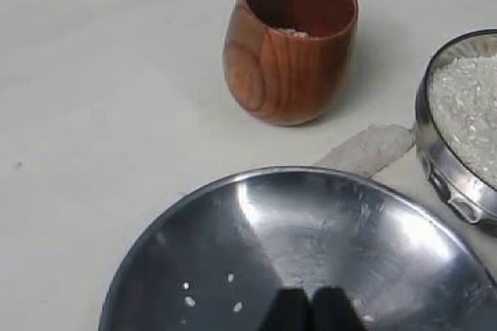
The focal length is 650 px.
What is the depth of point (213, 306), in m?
0.319
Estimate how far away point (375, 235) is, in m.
0.357
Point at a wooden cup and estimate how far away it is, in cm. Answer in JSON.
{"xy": [294, 20], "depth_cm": 41.0}
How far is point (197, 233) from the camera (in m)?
0.334
